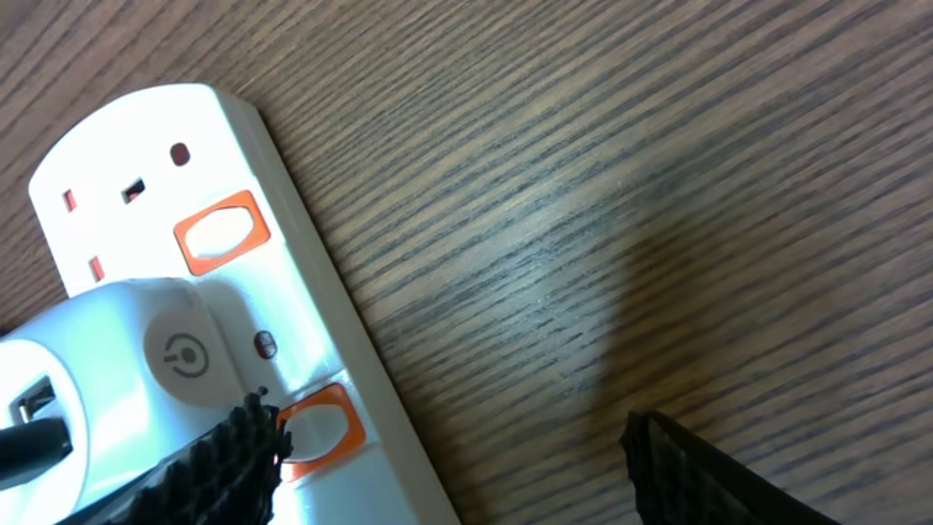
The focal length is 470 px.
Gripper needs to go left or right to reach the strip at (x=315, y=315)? Left
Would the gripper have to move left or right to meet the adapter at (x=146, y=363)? Left
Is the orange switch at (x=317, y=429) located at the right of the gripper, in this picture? No
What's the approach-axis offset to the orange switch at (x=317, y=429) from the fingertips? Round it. About 0.01 m
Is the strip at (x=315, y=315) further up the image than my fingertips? Yes
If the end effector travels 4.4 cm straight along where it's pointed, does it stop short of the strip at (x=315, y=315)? No
